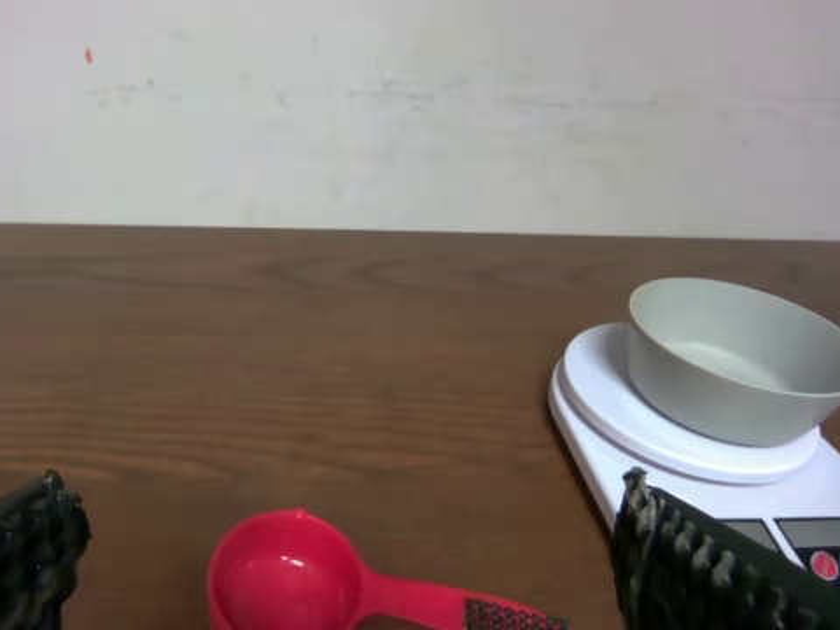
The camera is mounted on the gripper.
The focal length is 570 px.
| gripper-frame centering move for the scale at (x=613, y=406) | right 14.8 cm and down 11.7 cm |
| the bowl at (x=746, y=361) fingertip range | 36.2 cm |
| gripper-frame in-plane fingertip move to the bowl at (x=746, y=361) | right 24.8 cm and down 11.1 cm |
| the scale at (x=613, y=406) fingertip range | 27.3 cm |
